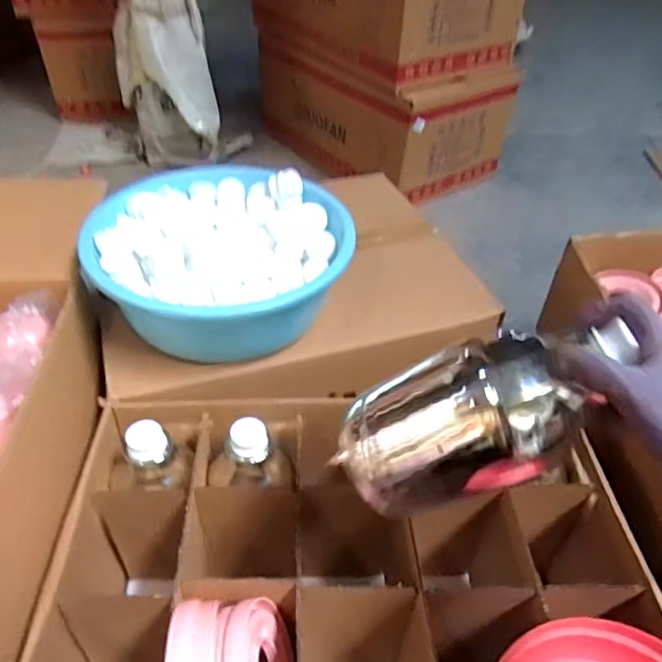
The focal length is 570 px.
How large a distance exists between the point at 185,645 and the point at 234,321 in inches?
14.99

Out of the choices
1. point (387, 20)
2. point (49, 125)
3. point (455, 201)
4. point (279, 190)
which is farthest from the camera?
point (49, 125)

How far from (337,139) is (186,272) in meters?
1.047

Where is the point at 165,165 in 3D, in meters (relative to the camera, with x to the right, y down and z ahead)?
(-0.513, -0.513, 1.754)

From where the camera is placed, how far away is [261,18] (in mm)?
1753

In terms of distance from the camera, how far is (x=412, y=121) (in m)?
1.430

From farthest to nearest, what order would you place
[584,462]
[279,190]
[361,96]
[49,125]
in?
[49,125], [361,96], [279,190], [584,462]

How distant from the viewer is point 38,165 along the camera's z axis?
1.788 meters

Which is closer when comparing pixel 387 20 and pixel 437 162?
pixel 387 20

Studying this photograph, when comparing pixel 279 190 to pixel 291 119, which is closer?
pixel 279 190

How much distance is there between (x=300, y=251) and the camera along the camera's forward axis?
0.840m

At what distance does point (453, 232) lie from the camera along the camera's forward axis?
1.580 m

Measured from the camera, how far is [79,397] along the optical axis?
2.305ft

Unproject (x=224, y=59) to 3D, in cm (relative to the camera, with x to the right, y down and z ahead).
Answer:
(-36.7, -93.9, 196.2)

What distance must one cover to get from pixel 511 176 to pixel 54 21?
1.619m

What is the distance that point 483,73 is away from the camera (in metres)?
1.534

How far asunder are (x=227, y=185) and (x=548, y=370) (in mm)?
678

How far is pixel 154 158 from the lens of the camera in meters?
1.757

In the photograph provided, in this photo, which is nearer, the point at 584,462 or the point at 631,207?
the point at 584,462

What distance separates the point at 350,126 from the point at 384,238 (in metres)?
0.721

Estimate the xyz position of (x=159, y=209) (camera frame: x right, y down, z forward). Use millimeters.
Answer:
(-258, -182, 852)

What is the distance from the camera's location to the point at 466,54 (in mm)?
1476

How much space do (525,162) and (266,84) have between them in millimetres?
1019
